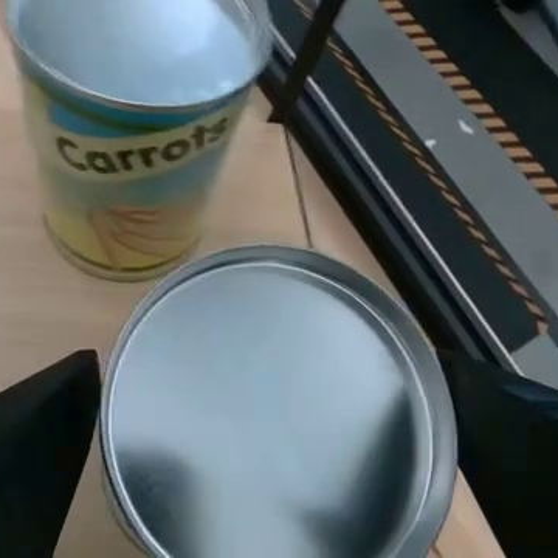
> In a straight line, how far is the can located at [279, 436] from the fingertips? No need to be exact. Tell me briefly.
Around 0.02 metres to the can located at [279, 436].
